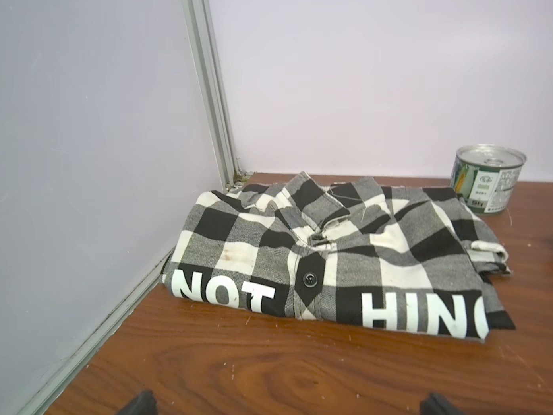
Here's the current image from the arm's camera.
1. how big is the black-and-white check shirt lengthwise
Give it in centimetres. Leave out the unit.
32.6
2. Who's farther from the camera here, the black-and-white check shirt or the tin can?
tin can
